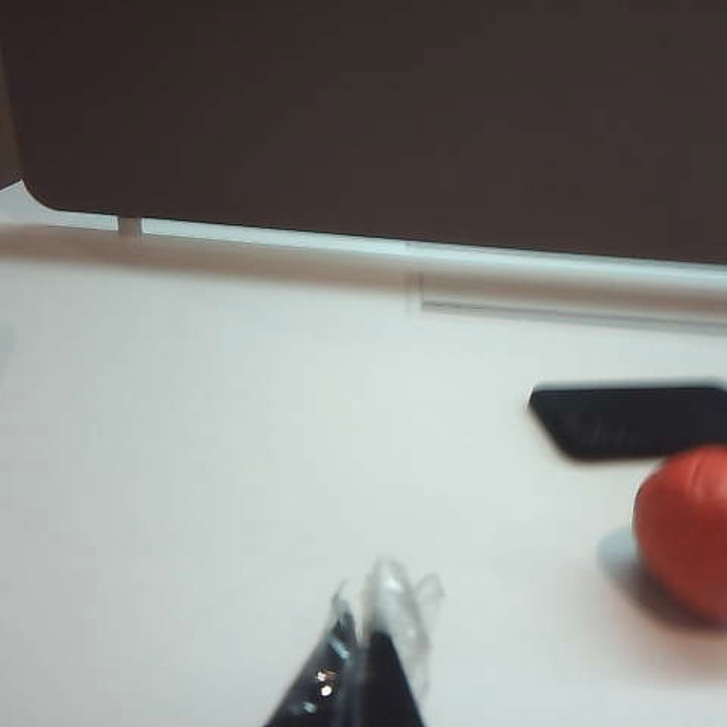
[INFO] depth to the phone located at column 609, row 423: 46.4 cm
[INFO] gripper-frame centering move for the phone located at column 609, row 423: Right 13.1 cm, then down 18.0 cm
